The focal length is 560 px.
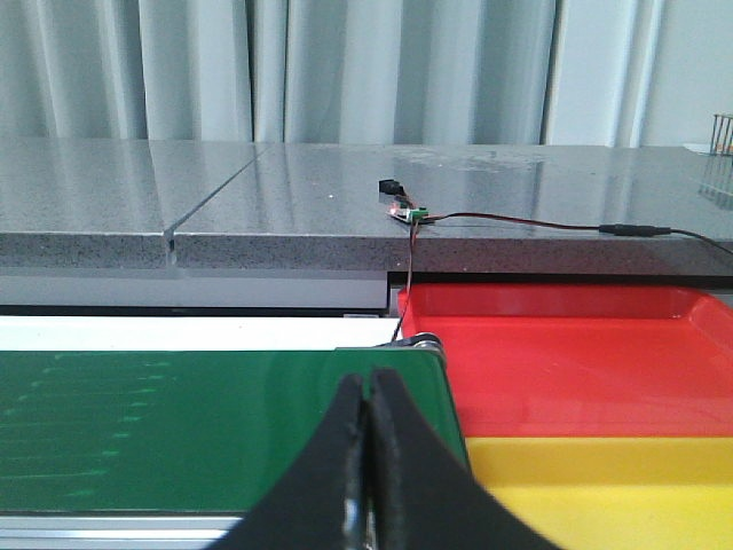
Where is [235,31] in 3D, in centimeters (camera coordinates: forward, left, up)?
(110.5, 24.9, 44.8)

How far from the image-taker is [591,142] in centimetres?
119.3

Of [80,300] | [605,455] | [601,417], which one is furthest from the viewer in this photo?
[80,300]

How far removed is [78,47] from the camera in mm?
1151

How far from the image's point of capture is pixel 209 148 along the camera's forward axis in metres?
1.079

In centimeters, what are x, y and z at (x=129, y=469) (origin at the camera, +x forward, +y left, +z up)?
(29.0, 11.9, -10.6)

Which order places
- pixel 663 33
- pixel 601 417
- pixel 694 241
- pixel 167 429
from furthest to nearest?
pixel 663 33, pixel 694 241, pixel 601 417, pixel 167 429

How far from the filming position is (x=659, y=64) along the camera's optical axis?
1133 millimetres

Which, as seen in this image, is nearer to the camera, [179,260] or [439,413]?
[439,413]

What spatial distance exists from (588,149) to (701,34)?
0.307 m

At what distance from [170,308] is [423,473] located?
584 millimetres

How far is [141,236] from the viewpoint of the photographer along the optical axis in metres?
0.566

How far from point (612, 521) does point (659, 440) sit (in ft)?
0.213

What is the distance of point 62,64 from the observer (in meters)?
1.153

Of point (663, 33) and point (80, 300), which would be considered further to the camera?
point (663, 33)

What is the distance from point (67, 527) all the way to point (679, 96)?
1.269 metres

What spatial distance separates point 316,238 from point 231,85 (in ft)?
2.262

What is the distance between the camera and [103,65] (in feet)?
3.806

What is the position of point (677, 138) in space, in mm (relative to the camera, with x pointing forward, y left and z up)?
(1180, -652, 256)

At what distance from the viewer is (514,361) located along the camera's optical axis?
1.719 ft

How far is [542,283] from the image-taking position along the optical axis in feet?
1.974

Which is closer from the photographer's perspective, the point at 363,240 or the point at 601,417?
the point at 601,417

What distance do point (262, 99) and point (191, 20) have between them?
0.651 ft
